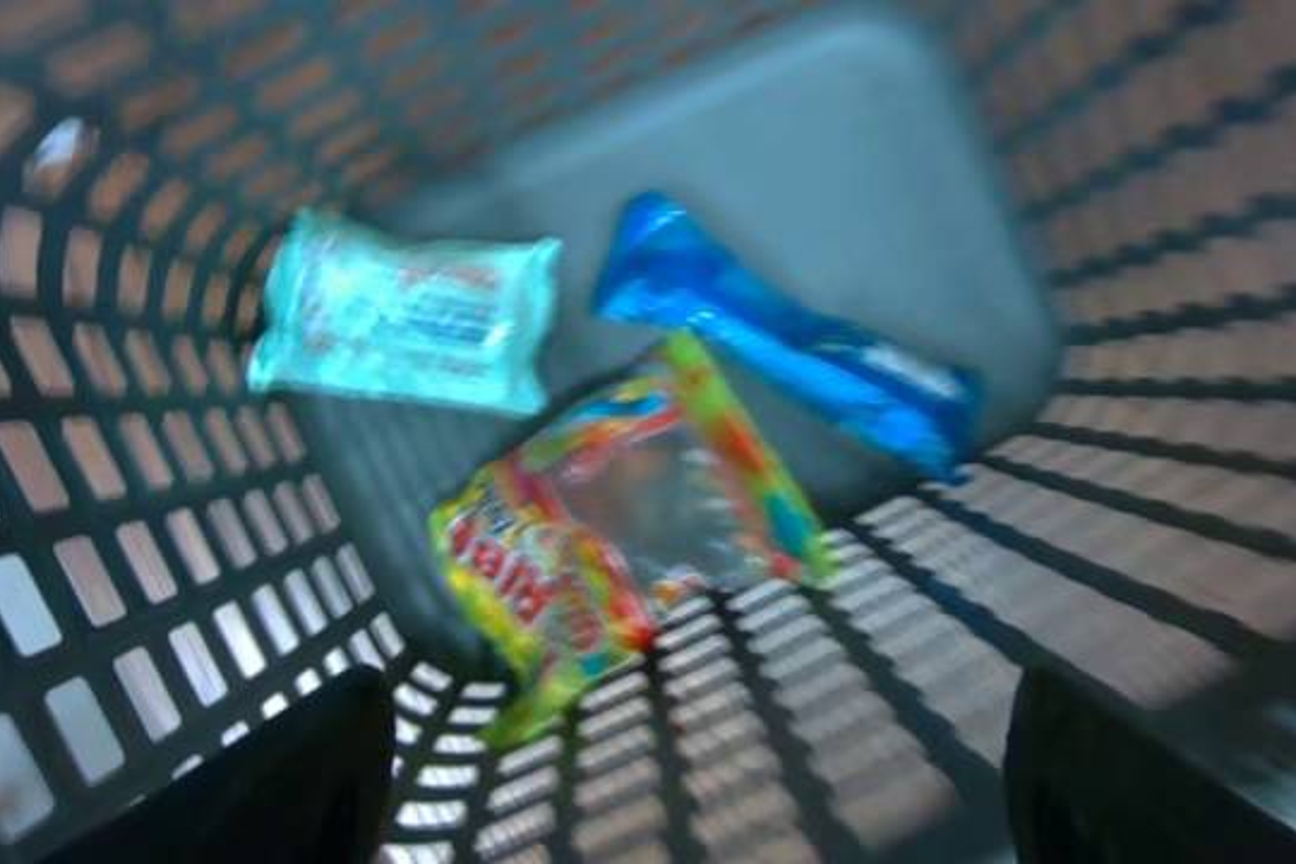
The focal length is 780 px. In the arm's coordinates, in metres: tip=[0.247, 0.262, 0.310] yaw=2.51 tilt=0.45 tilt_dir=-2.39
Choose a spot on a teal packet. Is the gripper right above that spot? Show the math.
Teal packet: pixel (402, 306)
Spot straight below the gripper: (632, 502)
Gap right in the picture ~ -0.103 m
Gap up in the picture ~ 0.086 m
Picture right, in the arm's axes = (cos(yaw), sin(yaw)) = (cos(2.51), sin(2.51)) = (-0.807, 0.590)
Picture up, in the arm's axes = (-sin(yaw), cos(yaw)) = (-0.590, -0.807)
Move = gap right * picture right + gap up * picture up = -0.103 * (-0.807, 0.590) + 0.086 * (-0.590, -0.807) = (0.032, -0.130) m
Target = tip + move = (0.247, 0.262) + (0.032, -0.130) = (0.279, 0.132) m
Distance to move = sqrt(0.032**2 + (-0.130)**2) = 0.134 m
Lined up (within 0.02 m)? 0.134 >= 0.02, so no
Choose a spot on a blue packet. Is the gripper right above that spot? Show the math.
Blue packet: pixel (795, 361)
Spot straight below the gripper: (632, 502)
Gap right in the picture ~ 0.075 m
Gap up in the picture ~ 0.066 m
Picture right, in the arm's axes = (cos(yaw), sin(yaw)) = (cos(2.51), sin(2.51)) = (-0.807, 0.590)
Picture up, in the arm's axes = (-sin(yaw), cos(yaw)) = (-0.590, -0.807)
Move = gap right * picture right + gap up * picture up = 0.075 * (-0.807, 0.590) + 0.066 * (-0.590, -0.807) = (-0.099, -0.009) m
Target = tip + move = (0.247, 0.262) + (-0.099, -0.009) = (0.148, 0.253) m
Distance to move = sqrt((-0.099)**2 + (-0.009)**2) = 0.099 m
Lined up (within 0.02 m)? 0.099 >= 0.02, so no
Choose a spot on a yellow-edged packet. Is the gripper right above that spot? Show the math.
Yellow-edged packet: pixel (615, 519)
Spot straight below the gripper: (632, 502)
Gap right in the picture ~ -0.007 m
Gap up in the picture ~ -0.008 m
Picture right, in the arm's axes = (cos(yaw), sin(yaw)) = (cos(2.51), sin(2.51)) = (-0.807, 0.590)
Picture up, in the arm's axes = (-sin(yaw), cos(yaw)) = (-0.590, -0.807)
Move = gap right * picture right + gap up * picture up = -0.007 * (-0.807, 0.590) + (-0.008) * (-0.590, -0.807) = (0.010, 0.002) m
Target = tip + move = (0.247, 0.262) + (0.010, 0.002) = (0.257, 0.264) m
Distance to move = sqrt(0.010**2 + 0.002**2) = 0.010 m
Lined up (within 0.02 m)? 0.010 < 0.02, so yes
